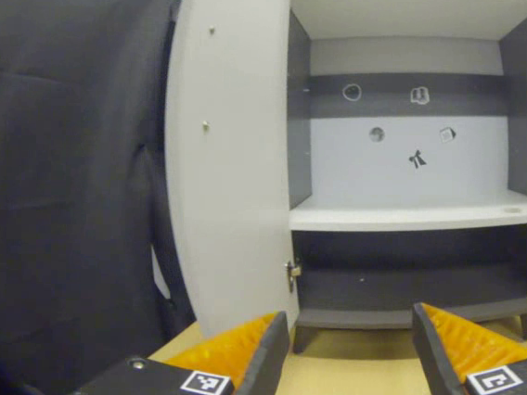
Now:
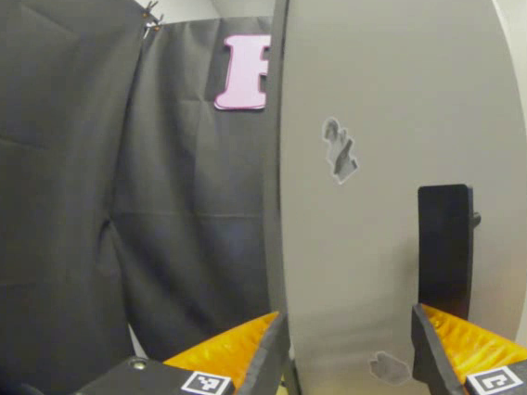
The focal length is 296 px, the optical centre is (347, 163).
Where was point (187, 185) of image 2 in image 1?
hidden
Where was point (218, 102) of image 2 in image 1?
hidden
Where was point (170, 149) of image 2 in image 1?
hidden
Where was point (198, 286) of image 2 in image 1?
hidden
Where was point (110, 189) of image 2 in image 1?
[146, 119]
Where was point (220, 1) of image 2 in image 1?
out of view
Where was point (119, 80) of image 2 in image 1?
[153, 31]
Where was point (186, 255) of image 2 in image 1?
hidden
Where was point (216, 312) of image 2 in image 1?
hidden
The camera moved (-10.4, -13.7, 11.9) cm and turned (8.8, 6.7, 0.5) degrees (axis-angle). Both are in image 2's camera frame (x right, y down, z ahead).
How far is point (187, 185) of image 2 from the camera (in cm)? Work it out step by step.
In image 1: hidden, so can't triangulate
Estimated depth ≈ 79.8 cm
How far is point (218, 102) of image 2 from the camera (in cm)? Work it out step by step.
In image 1: hidden, so can't triangulate
Estimated depth ≈ 90.3 cm
